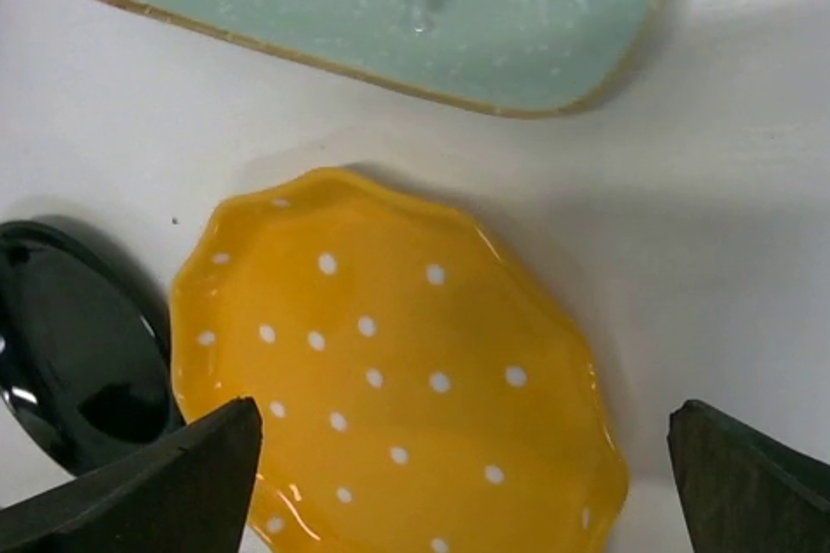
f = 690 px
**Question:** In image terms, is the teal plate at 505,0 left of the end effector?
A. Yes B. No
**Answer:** B.

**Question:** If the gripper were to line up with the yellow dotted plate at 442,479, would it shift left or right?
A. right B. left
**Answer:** B.

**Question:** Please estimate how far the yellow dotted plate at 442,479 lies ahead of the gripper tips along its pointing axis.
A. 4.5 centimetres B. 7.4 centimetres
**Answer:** A.

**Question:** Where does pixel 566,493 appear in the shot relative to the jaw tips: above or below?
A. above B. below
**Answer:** B.

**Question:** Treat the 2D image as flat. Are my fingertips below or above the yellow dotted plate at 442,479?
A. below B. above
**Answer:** B.

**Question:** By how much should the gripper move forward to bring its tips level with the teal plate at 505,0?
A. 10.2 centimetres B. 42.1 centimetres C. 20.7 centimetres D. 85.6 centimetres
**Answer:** A.

